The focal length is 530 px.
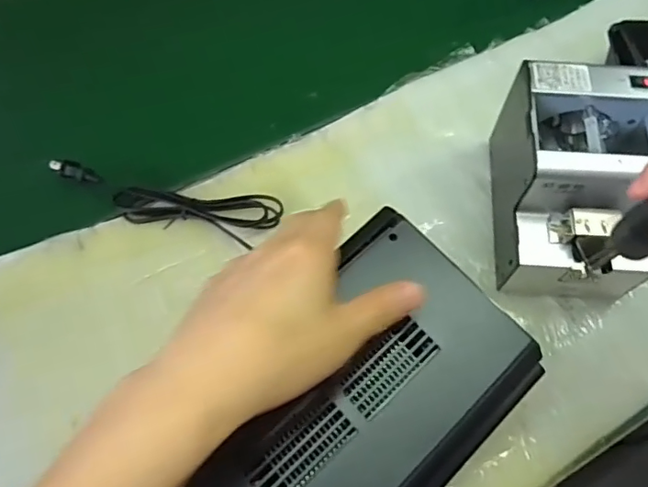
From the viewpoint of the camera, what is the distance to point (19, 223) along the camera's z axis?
60.9 centimetres

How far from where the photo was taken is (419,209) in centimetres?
56.6

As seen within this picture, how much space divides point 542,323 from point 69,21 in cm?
66.2

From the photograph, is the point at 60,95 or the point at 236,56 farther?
the point at 236,56

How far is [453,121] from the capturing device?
60.1 cm

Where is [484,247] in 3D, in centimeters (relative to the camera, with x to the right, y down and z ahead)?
(16.8, 0.4, 53.7)

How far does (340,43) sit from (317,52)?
39 mm

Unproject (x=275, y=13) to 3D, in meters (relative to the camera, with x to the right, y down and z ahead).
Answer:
(-0.072, -0.351, 0.799)

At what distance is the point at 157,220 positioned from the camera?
0.567 meters

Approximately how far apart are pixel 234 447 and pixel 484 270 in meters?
0.335

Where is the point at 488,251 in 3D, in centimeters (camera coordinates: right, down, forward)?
(17.1, 0.8, 53.3)

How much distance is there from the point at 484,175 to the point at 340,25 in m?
0.390

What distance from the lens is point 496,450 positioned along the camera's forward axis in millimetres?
461

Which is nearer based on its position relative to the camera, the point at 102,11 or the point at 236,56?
the point at 102,11

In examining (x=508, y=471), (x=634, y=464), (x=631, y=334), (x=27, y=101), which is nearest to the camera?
(x=508, y=471)

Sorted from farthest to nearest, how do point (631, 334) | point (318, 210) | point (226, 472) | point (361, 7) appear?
1. point (361, 7)
2. point (631, 334)
3. point (318, 210)
4. point (226, 472)

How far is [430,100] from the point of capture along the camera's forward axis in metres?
0.610

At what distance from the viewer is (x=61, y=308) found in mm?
539

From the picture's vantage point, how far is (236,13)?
0.786m

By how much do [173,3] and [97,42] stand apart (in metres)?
0.122

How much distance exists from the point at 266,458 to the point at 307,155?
0.372m

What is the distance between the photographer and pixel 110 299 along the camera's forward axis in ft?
1.794
